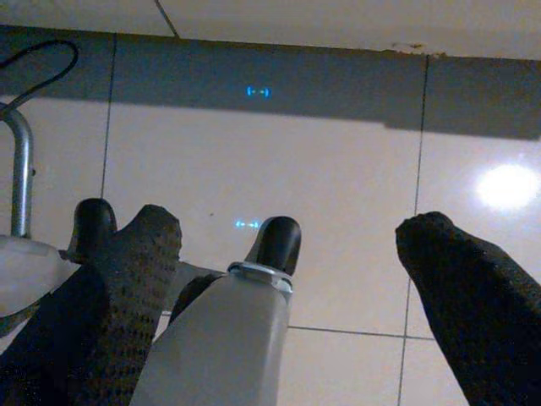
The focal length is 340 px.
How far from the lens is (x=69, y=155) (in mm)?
633

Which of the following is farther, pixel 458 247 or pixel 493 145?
pixel 493 145

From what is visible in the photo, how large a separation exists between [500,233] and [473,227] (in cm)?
4.7

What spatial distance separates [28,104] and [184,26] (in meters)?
0.356

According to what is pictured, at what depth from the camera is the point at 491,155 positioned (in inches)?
23.75

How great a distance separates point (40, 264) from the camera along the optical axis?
1.287 ft

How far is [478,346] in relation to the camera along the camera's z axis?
0.069 meters

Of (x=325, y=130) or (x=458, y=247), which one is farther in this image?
(x=325, y=130)

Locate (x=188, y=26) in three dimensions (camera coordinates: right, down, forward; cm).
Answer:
(-12.0, -25.9, 50.6)

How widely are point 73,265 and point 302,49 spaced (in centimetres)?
52.2

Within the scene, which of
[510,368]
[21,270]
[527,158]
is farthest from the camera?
[527,158]

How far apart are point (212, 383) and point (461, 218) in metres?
0.595

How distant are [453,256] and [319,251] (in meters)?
0.544

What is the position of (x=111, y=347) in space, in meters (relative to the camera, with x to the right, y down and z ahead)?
(-0.029, 0.027, 0.063)

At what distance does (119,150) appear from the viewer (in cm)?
63.1

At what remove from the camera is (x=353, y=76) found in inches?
24.13

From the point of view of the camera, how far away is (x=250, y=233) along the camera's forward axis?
621 millimetres

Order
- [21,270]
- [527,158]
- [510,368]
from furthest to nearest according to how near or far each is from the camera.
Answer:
1. [527,158]
2. [21,270]
3. [510,368]

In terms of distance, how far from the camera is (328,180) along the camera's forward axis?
61.6 cm

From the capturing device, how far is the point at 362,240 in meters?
0.612

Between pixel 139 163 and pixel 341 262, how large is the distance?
413 mm

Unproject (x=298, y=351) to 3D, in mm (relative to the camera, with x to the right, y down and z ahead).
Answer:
(54, 274, 615)

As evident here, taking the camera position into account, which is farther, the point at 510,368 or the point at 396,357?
the point at 396,357
